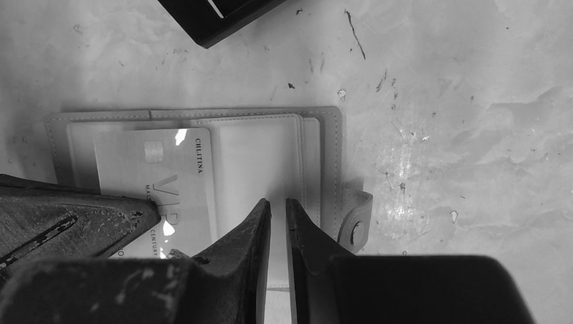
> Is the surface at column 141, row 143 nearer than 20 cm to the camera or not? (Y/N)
Y
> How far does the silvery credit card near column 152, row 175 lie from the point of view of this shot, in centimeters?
15.8 cm
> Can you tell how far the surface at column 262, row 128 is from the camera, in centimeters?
15.0 cm
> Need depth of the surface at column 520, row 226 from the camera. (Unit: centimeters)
14.5 cm
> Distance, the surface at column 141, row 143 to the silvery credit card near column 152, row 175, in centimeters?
1.8 cm
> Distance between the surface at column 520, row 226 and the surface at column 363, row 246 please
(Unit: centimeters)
7.8 cm
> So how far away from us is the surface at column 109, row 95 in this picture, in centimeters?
16.5 cm
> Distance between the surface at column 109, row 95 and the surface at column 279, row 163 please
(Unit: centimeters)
10.5 cm
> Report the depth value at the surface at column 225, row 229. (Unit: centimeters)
16.2 cm
